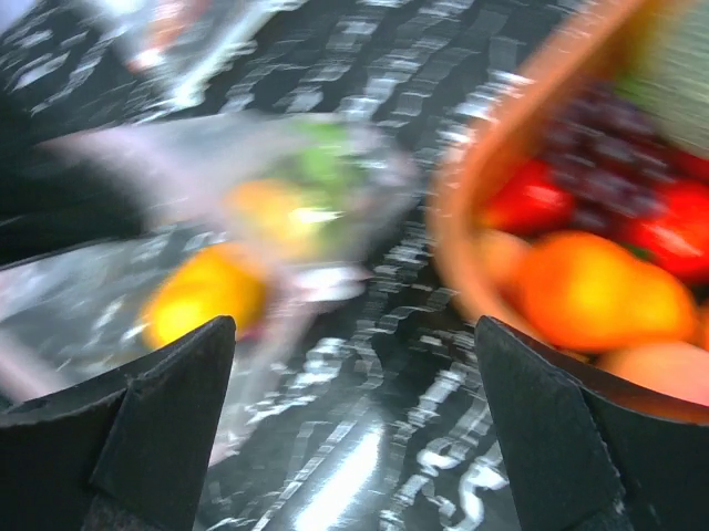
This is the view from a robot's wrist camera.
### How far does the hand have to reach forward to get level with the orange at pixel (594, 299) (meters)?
0.067

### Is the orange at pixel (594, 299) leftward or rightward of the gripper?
right

